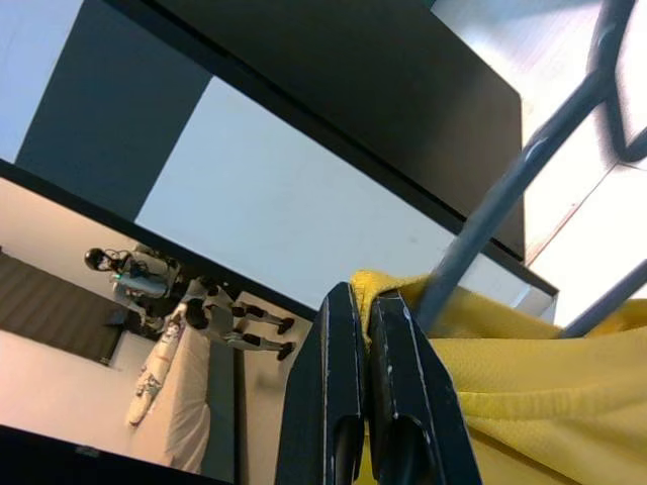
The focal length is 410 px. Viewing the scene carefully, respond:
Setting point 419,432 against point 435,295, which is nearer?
point 419,432

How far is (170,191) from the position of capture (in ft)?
2.865

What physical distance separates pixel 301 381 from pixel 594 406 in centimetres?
9.3

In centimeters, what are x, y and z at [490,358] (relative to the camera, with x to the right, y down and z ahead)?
(4.6, 3.3, 11.4)

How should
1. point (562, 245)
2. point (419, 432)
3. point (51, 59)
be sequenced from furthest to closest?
point (562, 245)
point (51, 59)
point (419, 432)

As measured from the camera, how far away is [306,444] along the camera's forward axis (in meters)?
0.067

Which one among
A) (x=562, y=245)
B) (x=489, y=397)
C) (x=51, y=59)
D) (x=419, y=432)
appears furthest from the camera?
(x=562, y=245)

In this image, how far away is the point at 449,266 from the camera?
12.8cm

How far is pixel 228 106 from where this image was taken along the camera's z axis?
0.837 metres

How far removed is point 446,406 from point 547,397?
6.1cm

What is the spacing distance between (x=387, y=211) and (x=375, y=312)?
3.001 feet

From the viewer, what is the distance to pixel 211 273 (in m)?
0.954

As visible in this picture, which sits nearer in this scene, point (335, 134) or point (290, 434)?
point (290, 434)

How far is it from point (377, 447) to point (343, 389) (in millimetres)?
11

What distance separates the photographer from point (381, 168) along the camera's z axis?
94.3cm

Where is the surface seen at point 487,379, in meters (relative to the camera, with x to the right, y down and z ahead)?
(0.043, 0.037, 0.109)

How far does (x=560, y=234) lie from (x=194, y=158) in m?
1.032

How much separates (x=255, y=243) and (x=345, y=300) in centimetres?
87.8

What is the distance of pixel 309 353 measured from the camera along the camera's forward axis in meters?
0.085

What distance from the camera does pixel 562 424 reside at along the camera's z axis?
112 mm

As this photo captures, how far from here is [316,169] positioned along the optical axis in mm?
922

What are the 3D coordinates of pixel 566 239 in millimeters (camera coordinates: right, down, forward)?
(686, -2, 1169)

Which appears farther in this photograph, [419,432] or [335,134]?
[335,134]
